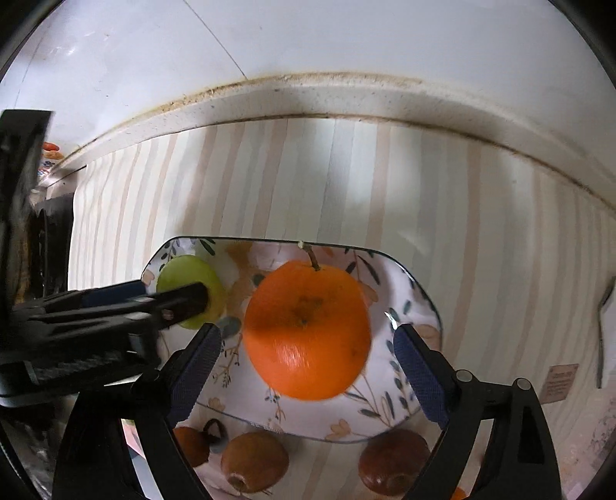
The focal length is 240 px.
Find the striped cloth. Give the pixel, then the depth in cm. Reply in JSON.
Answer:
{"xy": [481, 249], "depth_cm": 15.5}

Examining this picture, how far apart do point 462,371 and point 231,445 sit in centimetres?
20.5

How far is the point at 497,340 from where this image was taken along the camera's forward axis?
14.8cm

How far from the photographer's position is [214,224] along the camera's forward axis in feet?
0.688

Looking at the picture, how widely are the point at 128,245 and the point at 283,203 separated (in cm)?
21.6

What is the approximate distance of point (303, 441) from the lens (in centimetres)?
18.4

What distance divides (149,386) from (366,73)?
22.5cm

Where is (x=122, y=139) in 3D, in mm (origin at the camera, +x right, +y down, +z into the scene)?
(-260, -173, 227)

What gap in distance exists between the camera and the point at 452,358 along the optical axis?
15.8 cm

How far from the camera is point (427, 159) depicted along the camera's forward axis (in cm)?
16.6

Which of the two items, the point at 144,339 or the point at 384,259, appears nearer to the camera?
the point at 144,339

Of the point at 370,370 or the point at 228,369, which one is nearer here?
the point at 370,370

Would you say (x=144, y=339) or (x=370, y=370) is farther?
(x=370, y=370)

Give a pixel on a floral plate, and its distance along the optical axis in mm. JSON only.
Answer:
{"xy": [404, 292], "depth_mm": 150}

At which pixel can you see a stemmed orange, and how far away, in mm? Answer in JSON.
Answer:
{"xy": [308, 331], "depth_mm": 106}

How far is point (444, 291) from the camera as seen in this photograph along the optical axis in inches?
6.40

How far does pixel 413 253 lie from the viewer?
16.9cm

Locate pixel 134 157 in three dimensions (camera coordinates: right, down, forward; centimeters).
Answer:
(-24.4, -14.7, 24.8)

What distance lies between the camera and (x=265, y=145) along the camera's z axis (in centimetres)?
19.9

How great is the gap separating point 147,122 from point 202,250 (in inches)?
7.25

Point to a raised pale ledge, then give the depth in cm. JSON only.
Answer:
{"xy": [346, 96], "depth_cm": 15.6}

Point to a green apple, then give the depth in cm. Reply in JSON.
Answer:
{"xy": [181, 273], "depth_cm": 15.8}
